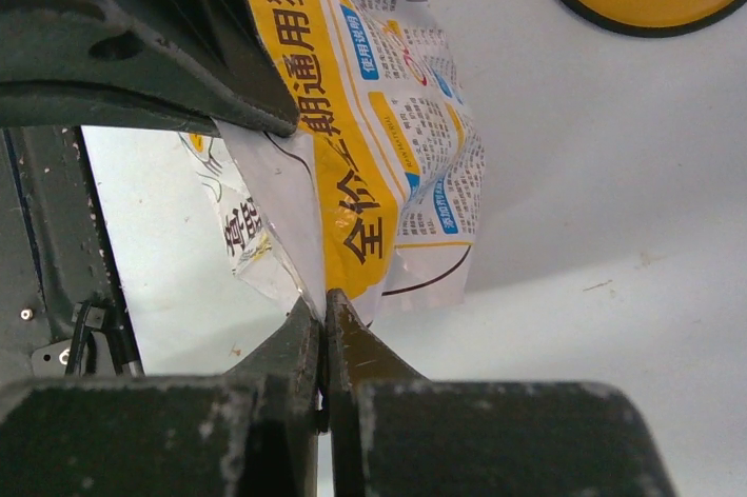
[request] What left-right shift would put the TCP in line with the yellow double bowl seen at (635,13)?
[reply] It comes to 0.261 m right.
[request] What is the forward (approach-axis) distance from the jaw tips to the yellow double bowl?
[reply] Approximately 0.306 m.
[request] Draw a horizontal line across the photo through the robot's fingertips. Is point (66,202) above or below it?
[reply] In the photo, point (66,202) is above the robot's fingertips.
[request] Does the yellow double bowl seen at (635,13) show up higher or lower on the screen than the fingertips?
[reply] In the image, the yellow double bowl seen at (635,13) appears higher than the fingertips.
